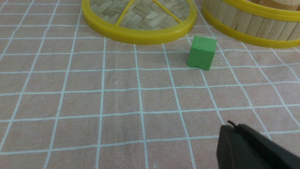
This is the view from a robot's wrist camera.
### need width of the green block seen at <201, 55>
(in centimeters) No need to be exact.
3 cm.

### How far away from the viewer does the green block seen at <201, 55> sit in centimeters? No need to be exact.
31 cm.

